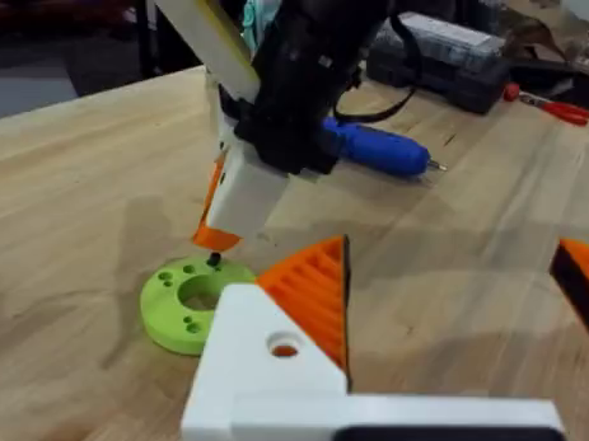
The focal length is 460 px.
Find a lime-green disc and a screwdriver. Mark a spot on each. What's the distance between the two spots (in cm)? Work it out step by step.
Lime-green disc: at (183, 287), depth ~ 35.4 cm
Screwdriver: at (387, 151), depth ~ 55.3 cm
Gap in the image plane ~ 22.3 cm
Depth gap = 55.3 - 35.4 = 19.9 cm
Straight-line distance = sqrt(gap in the image plane**2 + depth gap**2) = sqrt(22.3**2 + 19.9**2) = 29.9 cm
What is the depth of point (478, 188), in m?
0.582
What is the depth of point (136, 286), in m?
0.370
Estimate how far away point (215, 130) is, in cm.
60.3
